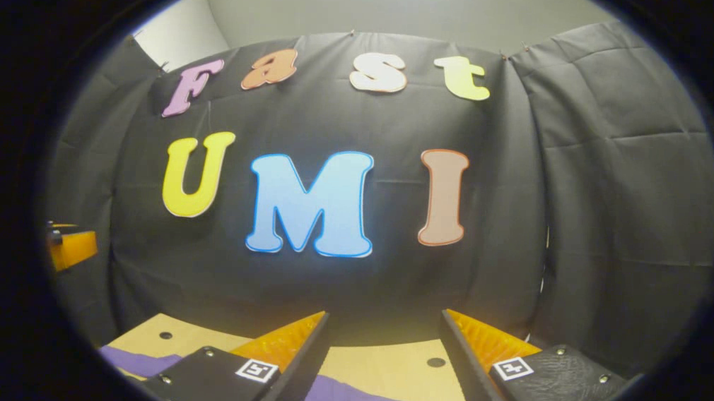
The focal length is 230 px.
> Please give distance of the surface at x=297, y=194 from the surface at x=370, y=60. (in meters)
Looks like 0.695 meters.
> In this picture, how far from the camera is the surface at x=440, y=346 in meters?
0.542 meters or so.
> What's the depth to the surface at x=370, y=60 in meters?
Maybe 0.774 meters.
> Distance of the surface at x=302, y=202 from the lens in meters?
0.592 meters, roughly.
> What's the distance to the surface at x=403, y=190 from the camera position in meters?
Looks like 0.637 meters.
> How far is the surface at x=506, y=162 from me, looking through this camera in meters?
I'd estimate 0.663 meters.
